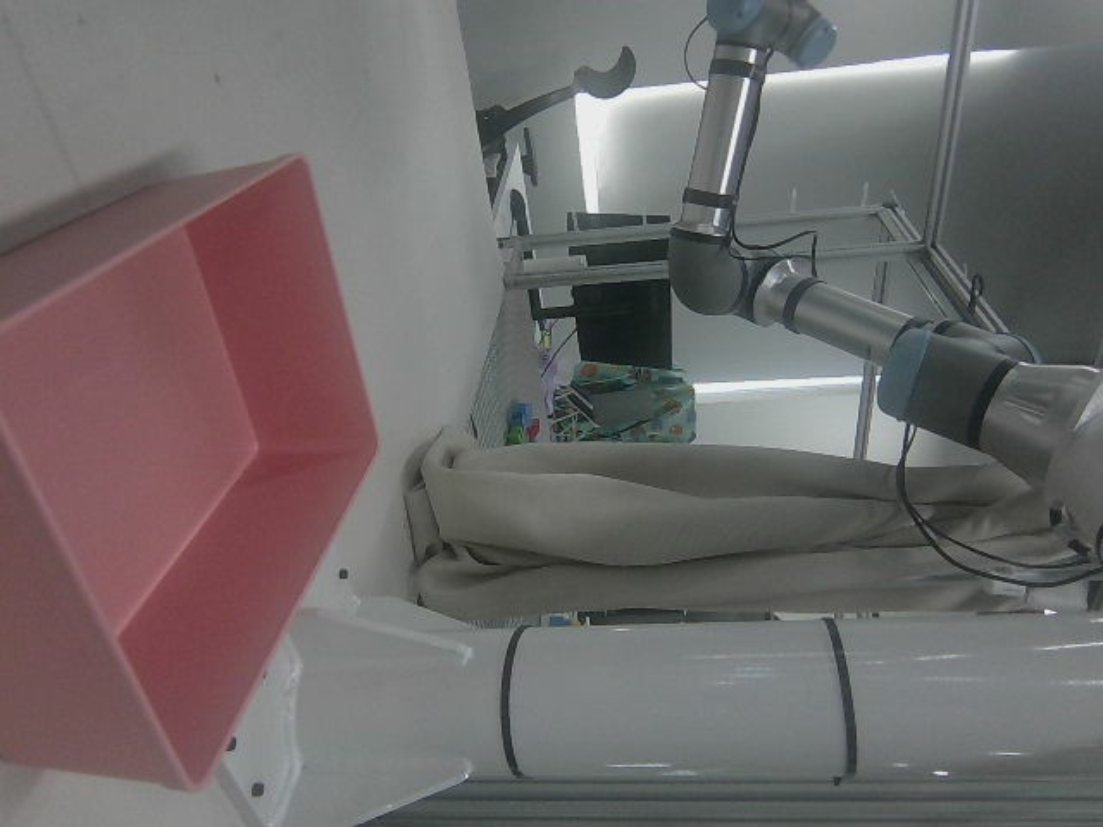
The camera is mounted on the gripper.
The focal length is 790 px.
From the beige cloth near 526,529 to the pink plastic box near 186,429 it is 49.9 centimetres.
